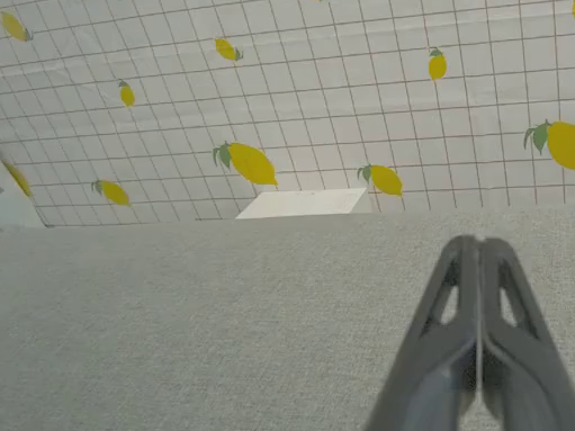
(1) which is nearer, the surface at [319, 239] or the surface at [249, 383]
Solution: surface at [249, 383]
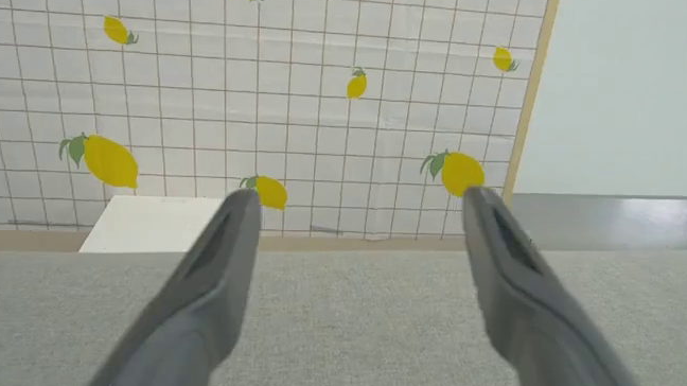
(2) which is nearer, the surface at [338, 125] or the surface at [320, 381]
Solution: surface at [320, 381]
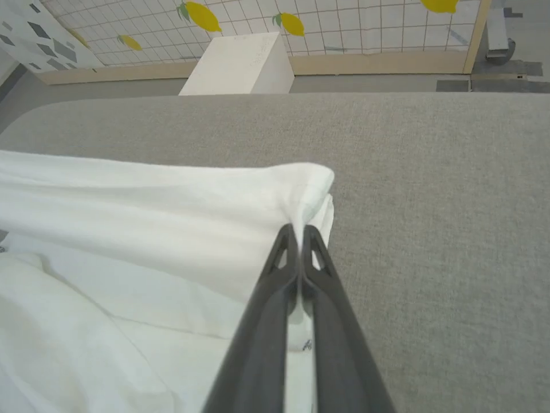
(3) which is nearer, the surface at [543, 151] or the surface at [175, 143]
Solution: surface at [543, 151]
